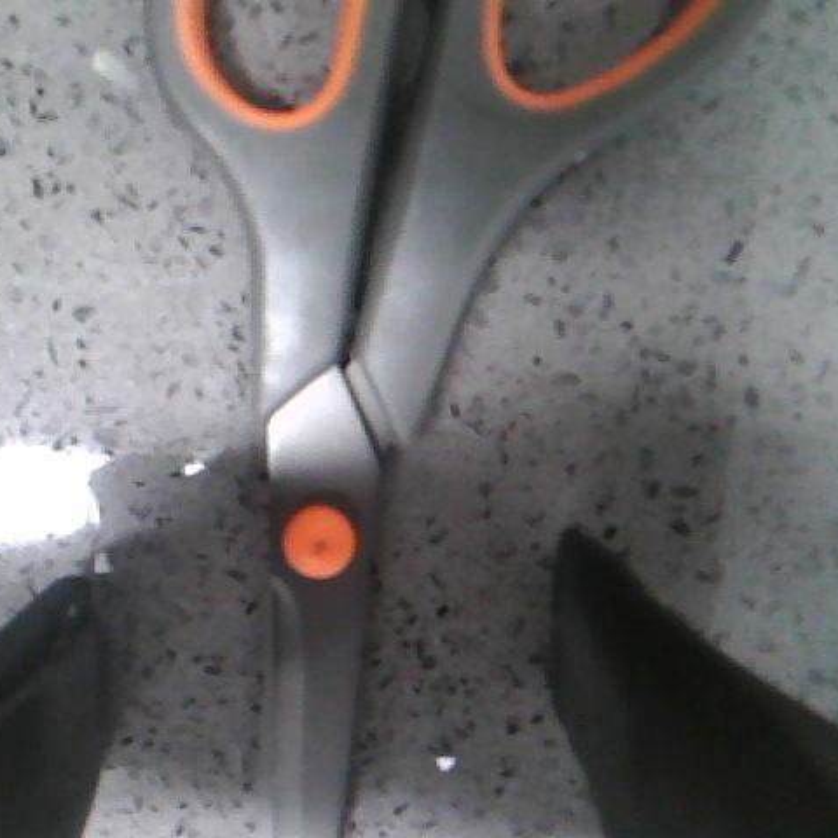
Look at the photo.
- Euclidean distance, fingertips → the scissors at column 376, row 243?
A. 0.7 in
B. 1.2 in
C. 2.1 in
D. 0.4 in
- C.
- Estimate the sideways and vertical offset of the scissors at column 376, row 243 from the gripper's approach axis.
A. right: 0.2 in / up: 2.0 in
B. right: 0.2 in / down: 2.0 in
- A.
